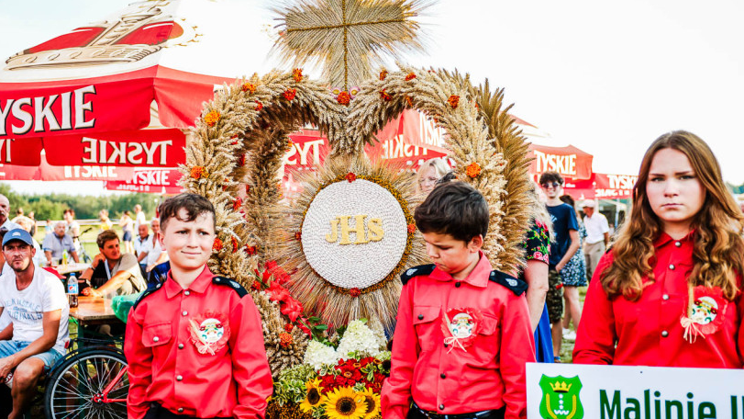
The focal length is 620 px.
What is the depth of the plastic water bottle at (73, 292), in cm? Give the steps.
Edges: (72, 272), (73, 307)
Physical size ≈ 30.9 cm
Size in the image = √((73 - 72)² + (307 - 272)²) = 35 px
Depth = focal length × physical size / size in the image = 620 × 30.9 / 35 = 547.4 cm
